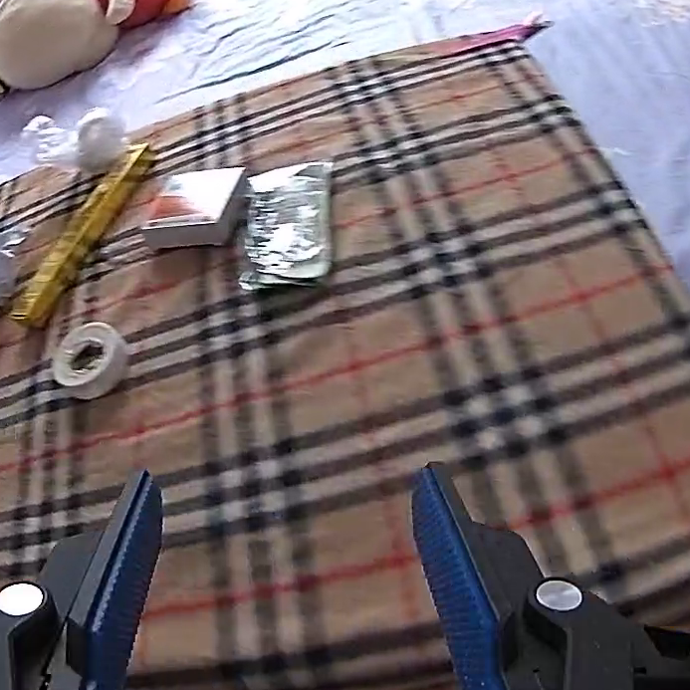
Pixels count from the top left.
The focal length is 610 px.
- Distance of the plush toy @ [53, 23] relative to the white tape roll @ [92, 359]?
- 1.106 m.
- Distance from camera: which is greater, the white tape roll or the plush toy?
- The plush toy.
- Test: the white tape roll width greater than 0.092 m?
- Nope.
